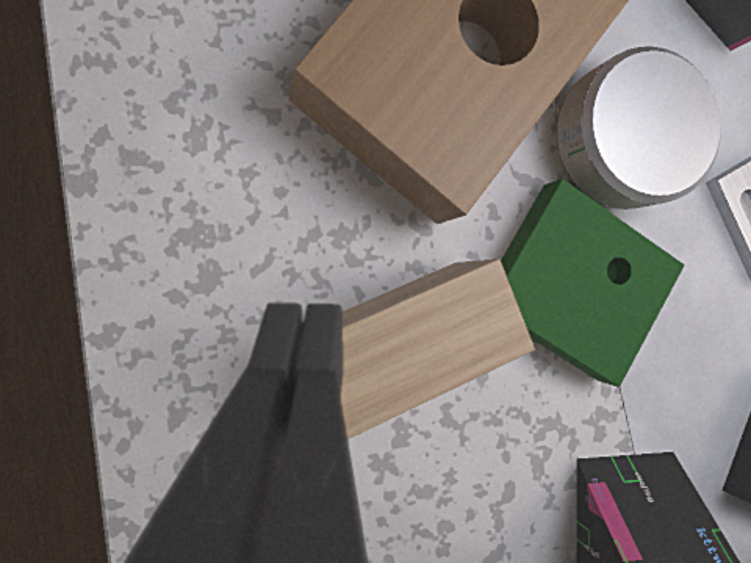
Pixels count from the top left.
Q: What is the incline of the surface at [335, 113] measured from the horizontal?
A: ~89°.
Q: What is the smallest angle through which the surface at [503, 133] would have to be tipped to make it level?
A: ~0°.
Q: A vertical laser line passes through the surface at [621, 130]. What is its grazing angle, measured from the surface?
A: ~90°.
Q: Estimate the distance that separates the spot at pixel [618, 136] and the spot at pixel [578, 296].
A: ~9 centimeters.
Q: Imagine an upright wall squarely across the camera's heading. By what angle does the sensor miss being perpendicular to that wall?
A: ~11°.
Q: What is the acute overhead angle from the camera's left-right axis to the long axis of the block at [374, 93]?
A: ~52°.
